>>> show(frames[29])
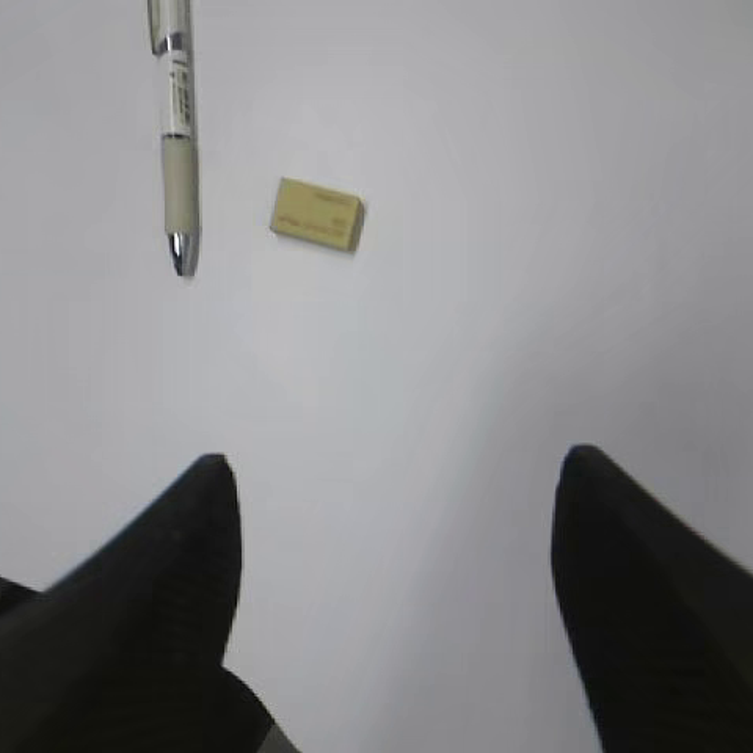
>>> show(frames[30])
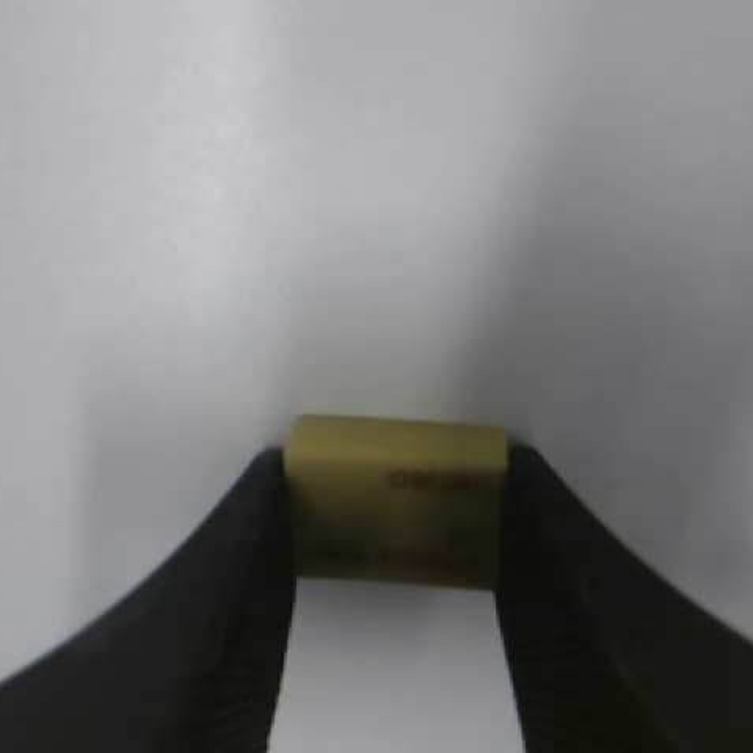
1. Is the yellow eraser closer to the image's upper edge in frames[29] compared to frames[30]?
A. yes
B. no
A
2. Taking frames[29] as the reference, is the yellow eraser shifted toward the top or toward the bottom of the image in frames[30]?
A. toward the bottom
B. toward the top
A
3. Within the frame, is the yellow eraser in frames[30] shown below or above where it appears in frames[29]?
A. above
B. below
B
